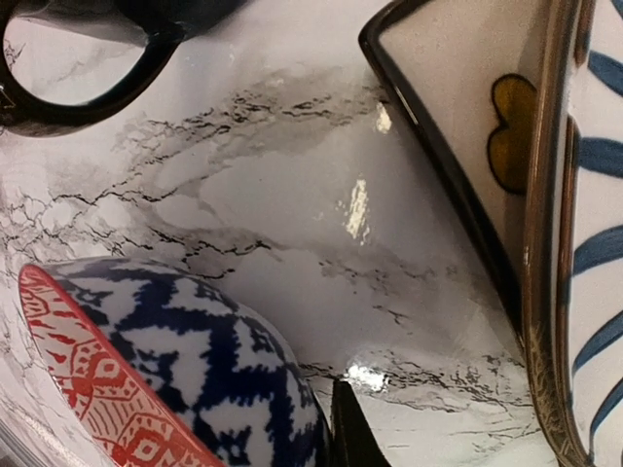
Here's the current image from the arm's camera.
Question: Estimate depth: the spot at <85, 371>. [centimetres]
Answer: 9.9

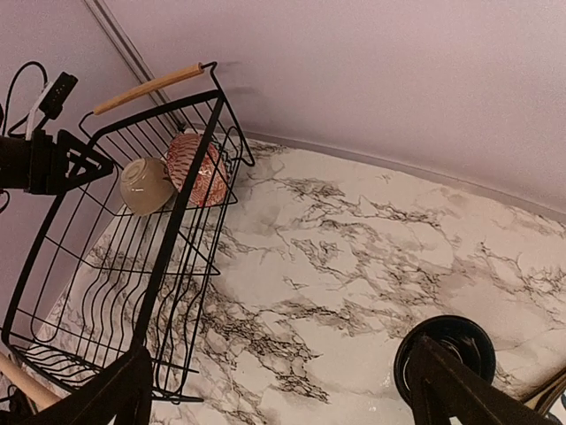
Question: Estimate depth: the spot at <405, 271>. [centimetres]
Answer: 34.1

